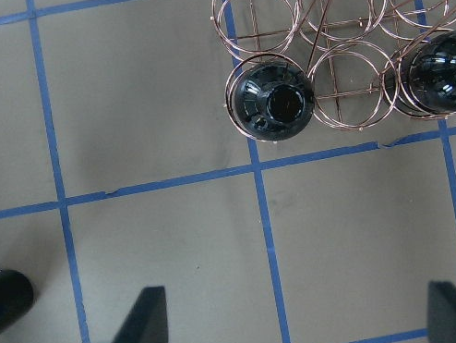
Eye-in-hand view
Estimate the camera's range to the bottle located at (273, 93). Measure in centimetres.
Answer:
27.8
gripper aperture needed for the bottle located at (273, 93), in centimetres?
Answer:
6.9
